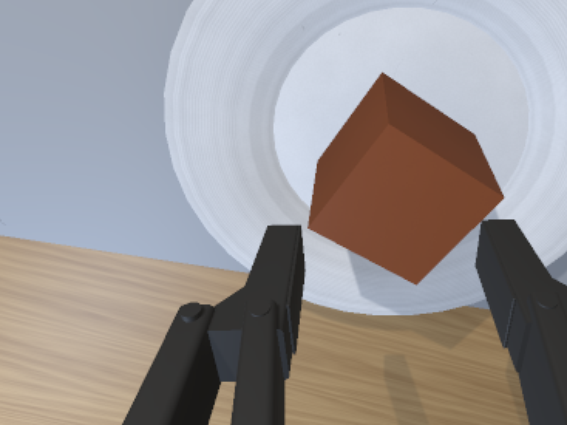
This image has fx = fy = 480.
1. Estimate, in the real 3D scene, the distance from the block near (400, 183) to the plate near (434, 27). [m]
0.065 m
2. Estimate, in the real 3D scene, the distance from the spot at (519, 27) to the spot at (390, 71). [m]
0.051 m
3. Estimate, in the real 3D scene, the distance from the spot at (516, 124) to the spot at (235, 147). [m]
0.120 m
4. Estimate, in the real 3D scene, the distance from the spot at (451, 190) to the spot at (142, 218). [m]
0.156 m
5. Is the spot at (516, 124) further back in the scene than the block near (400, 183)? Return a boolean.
true
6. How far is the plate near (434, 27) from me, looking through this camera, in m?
0.173 m
